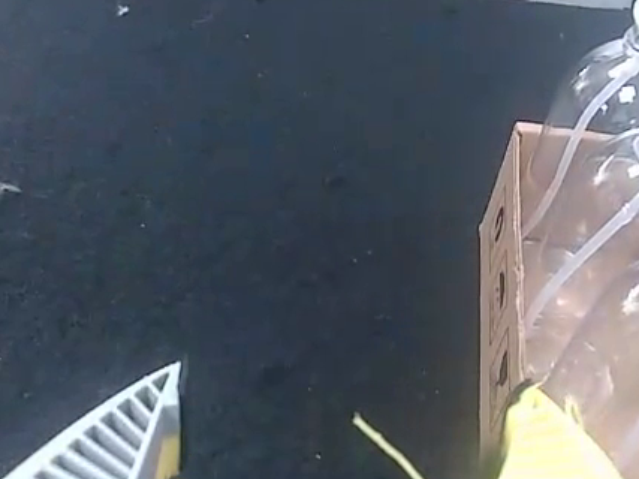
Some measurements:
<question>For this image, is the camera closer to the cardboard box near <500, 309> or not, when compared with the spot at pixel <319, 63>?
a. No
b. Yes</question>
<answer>b.</answer>
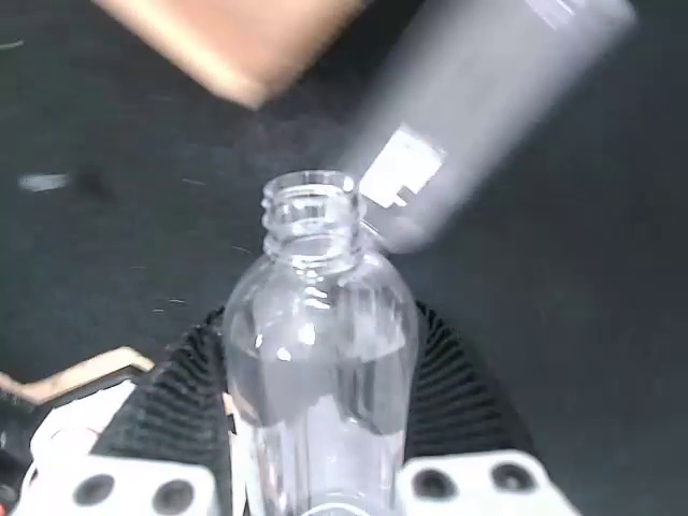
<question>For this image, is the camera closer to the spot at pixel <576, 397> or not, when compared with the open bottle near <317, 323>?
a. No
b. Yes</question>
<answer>a.</answer>
